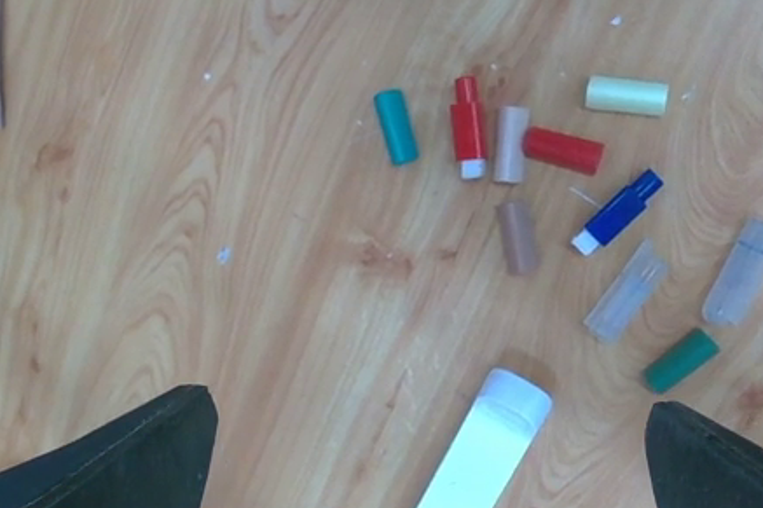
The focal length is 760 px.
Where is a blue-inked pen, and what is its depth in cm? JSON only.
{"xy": [624, 210], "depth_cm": 29.5}
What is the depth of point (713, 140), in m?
0.293
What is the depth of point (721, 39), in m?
0.285
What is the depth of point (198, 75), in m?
0.348
